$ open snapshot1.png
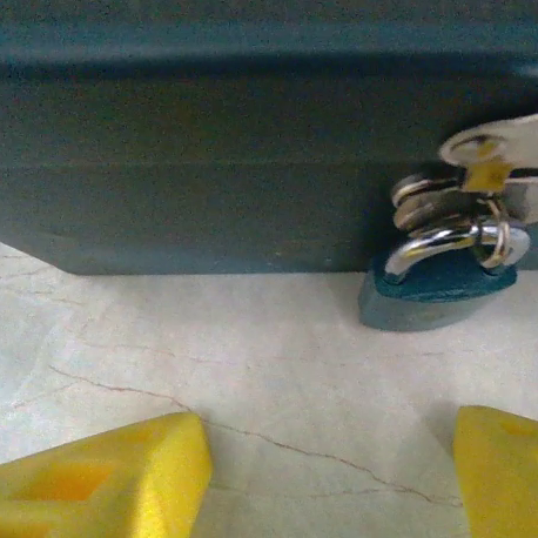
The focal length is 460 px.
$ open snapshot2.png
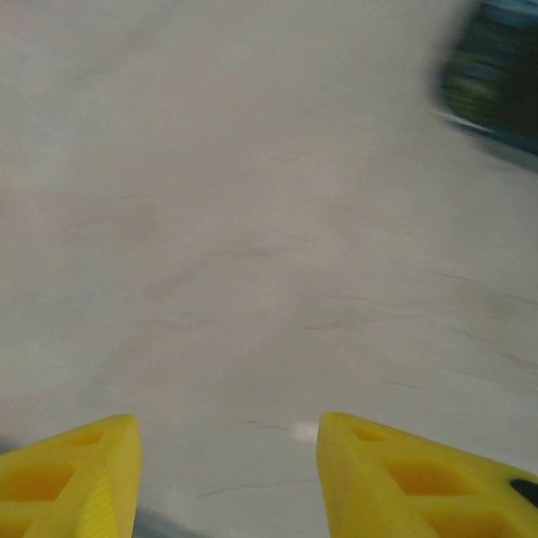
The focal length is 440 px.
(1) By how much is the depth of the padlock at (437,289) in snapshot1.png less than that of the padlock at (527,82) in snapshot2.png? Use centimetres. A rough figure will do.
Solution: 10cm
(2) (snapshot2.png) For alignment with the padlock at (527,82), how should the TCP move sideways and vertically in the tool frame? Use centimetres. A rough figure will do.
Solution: 12cm to the right, 6cm up
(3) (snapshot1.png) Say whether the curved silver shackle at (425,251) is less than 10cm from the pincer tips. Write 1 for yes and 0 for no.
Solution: 1
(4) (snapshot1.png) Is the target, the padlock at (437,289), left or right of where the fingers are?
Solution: right
